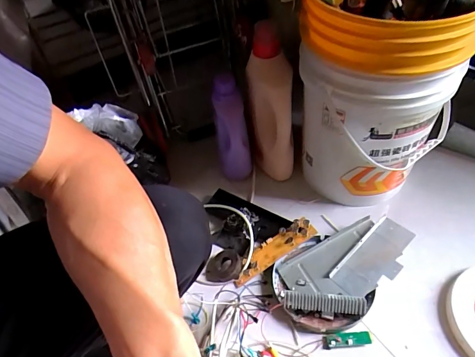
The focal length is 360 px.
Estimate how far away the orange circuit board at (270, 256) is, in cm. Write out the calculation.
Opposite edges: (234, 282), (313, 225)
Actual size ≈ 21.2 cm
Size in the image = √((313 − 234)² + (282 − 225)²) = 97 px
Distance = focal length × actual size ÷ size in the image = 360 × 21.2 ÷ 97 = 78.7 cm
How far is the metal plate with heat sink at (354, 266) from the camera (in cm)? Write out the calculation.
Opposite edges: (284, 306), (414, 233)
Actual size ≈ 30.7 cm
Size in the image = √((414 − 284)² + (306 − 233)²) = 149 px
Distance = focal length × actual size ÷ size in the image = 360 × 30.7 ÷ 149 = 74.2 cm
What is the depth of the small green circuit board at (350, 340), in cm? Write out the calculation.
Opposite edges: (323, 341), (371, 337)
Actual size ≈ 8.9 cm
Size in the image = √((371 − 323)² + (341 − 337)²) = 48 px
Distance = focal length × actual size ÷ size in the image = 360 × 8.9 ÷ 48 = 66.8 cm
